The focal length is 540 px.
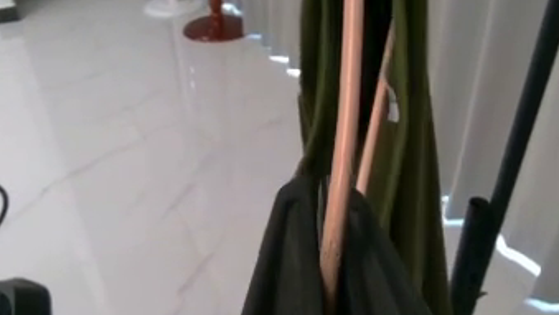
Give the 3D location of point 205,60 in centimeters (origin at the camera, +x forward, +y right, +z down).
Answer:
(279.4, -37.9, -49.5)

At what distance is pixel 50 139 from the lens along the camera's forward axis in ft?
7.199

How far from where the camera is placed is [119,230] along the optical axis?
1.714m

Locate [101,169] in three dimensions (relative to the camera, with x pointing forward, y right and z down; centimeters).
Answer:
(200.9, -66.9, 4.4)

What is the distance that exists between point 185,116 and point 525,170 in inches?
54.58

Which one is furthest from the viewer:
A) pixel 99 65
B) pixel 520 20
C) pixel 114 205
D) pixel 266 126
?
pixel 99 65

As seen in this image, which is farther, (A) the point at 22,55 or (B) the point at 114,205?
(A) the point at 22,55

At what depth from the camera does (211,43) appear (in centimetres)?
297.8

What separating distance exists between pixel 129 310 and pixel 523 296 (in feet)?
3.635

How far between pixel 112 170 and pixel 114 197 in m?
0.170

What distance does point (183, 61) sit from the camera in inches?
109.59

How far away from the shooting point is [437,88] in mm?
1645

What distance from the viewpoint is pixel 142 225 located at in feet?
5.692

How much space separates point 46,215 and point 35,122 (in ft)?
2.245

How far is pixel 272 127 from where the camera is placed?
87.72 inches

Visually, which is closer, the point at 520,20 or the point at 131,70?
the point at 520,20

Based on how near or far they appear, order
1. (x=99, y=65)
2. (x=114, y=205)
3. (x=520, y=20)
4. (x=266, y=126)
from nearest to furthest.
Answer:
(x=520, y=20), (x=114, y=205), (x=266, y=126), (x=99, y=65)

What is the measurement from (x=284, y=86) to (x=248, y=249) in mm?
1107

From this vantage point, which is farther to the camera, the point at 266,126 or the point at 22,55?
the point at 22,55

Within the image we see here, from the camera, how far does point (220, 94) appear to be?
2.476 metres

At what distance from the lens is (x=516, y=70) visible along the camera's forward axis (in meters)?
1.418

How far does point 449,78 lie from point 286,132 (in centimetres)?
75.8

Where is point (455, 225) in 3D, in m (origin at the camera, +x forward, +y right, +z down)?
(1.704, 0.567, 0.217)
